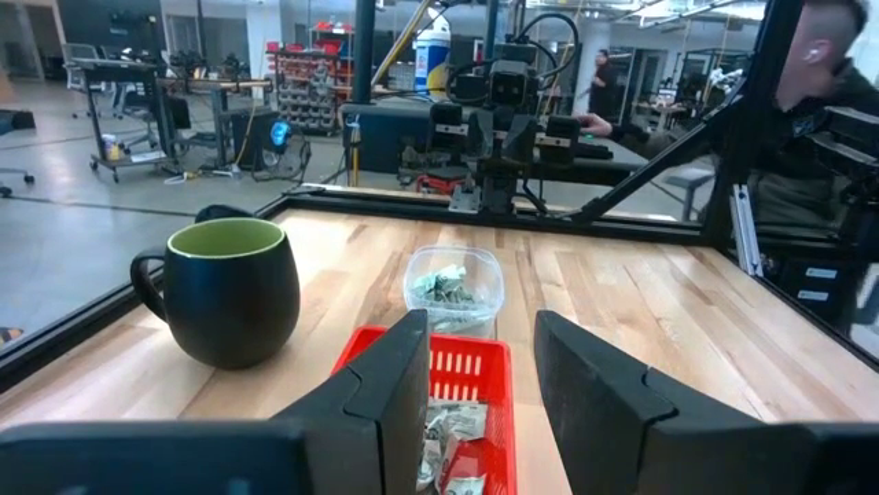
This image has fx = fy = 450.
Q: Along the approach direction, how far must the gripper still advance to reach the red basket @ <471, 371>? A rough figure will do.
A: Still 16 centimeters.
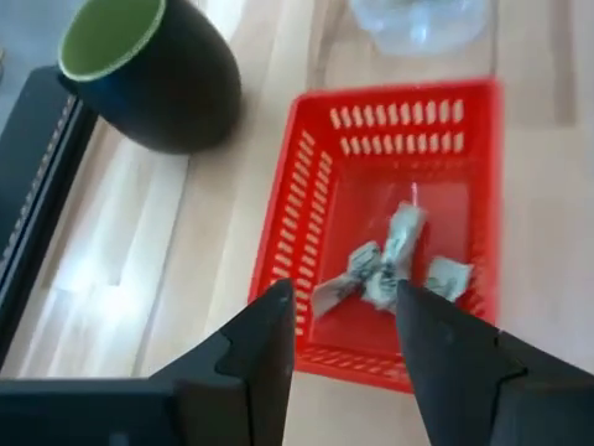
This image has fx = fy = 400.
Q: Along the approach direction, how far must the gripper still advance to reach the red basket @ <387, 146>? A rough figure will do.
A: Still 16 centimeters.
